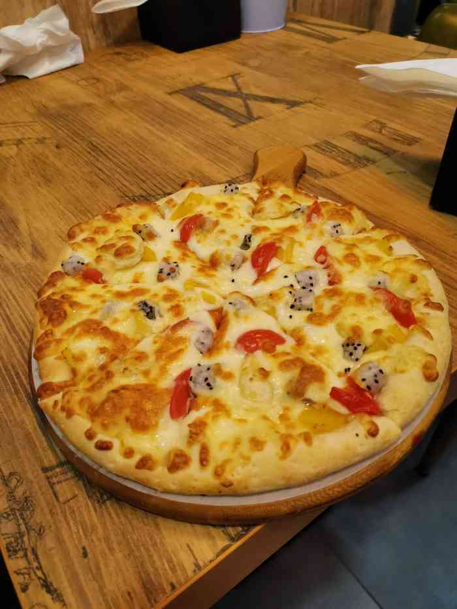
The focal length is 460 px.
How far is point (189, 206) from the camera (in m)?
0.361
